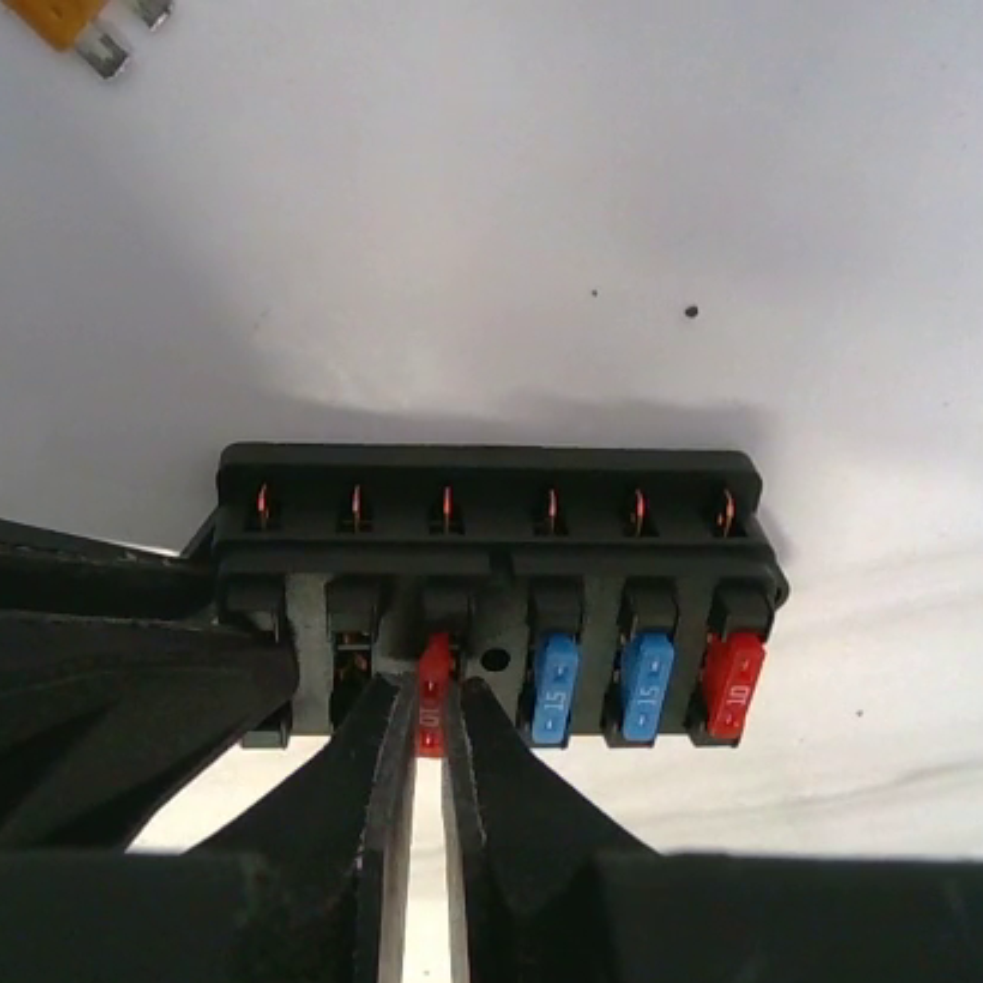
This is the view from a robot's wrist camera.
The red fuse at (734, 660): nearer than 35 mm to the end effector's fingertips? Return a boolean.
Answer:
False
